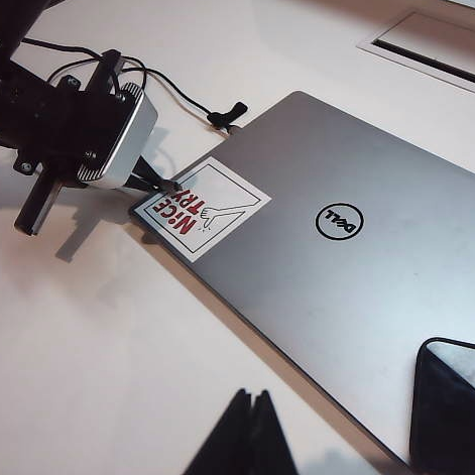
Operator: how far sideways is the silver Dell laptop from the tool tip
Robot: 1.8 in to the right
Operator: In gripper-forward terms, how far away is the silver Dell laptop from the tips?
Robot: approx. 9.8 in
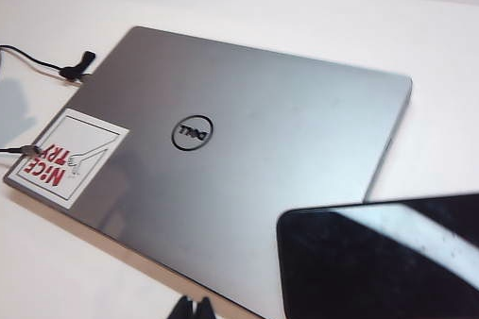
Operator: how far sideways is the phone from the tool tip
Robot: 5.2 in to the right
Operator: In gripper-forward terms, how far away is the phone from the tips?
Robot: approx. 5.4 in
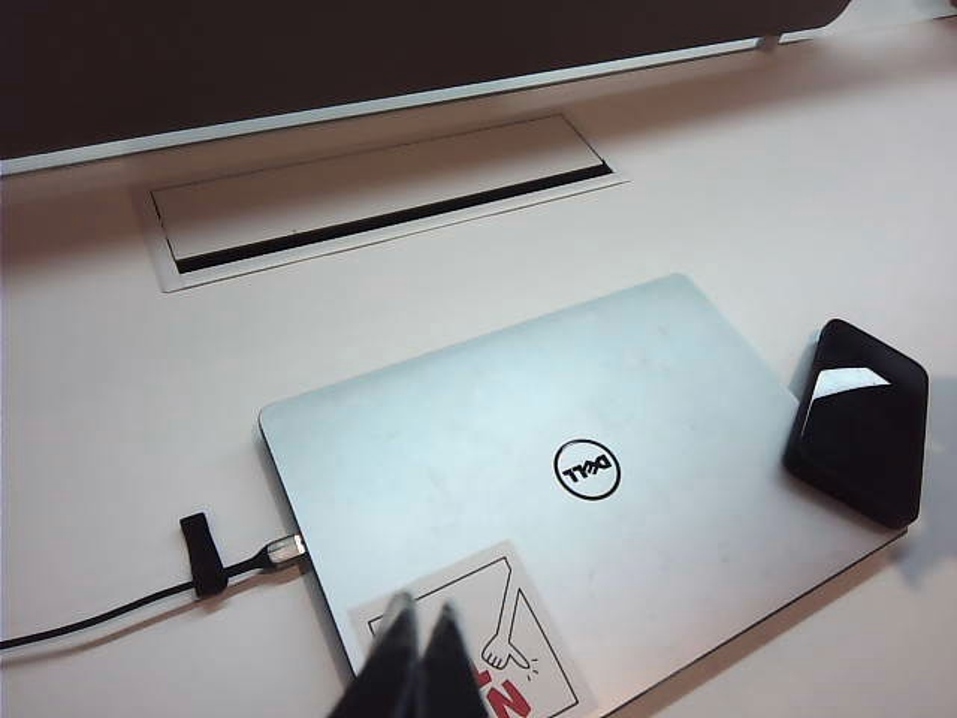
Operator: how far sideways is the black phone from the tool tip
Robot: 9.2 in to the right
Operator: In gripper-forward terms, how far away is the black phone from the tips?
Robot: approx. 11.2 in
